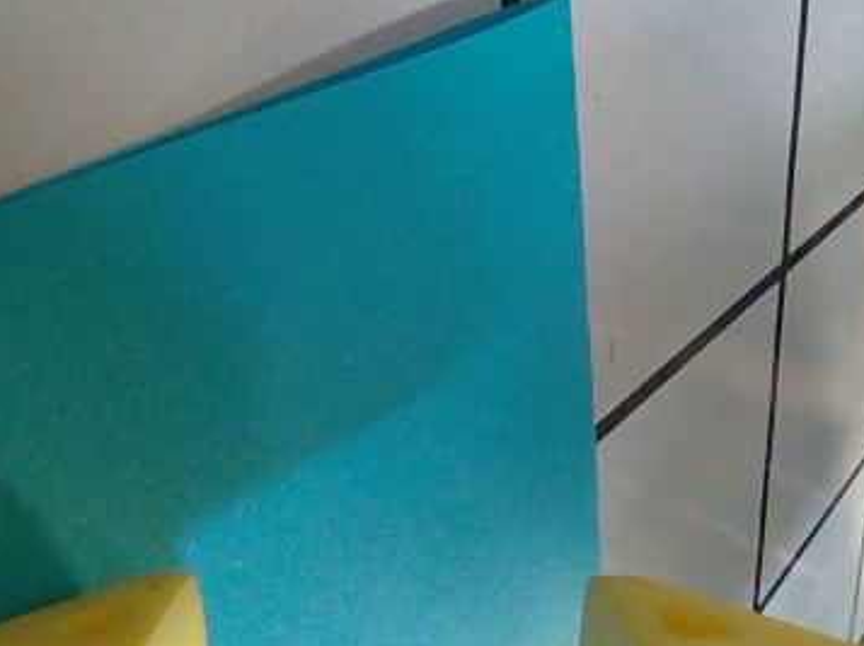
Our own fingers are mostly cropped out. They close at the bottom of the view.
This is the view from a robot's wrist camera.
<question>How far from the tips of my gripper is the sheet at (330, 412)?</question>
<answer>About 2cm</answer>
